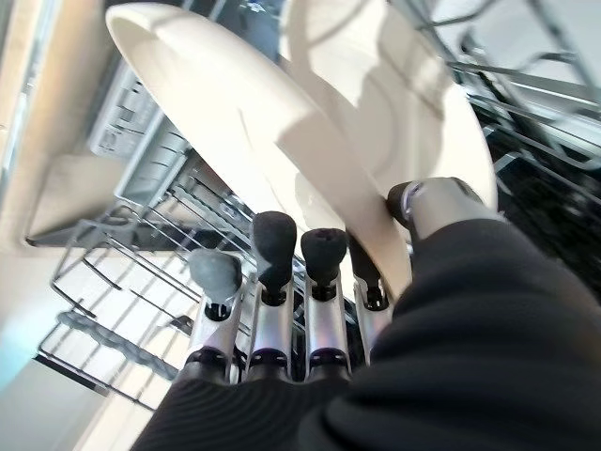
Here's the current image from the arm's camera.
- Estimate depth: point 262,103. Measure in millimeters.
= 81
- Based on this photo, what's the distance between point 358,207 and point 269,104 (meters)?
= 0.042
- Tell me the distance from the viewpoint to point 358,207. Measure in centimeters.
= 9.4
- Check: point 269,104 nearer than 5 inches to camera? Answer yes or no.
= Yes.
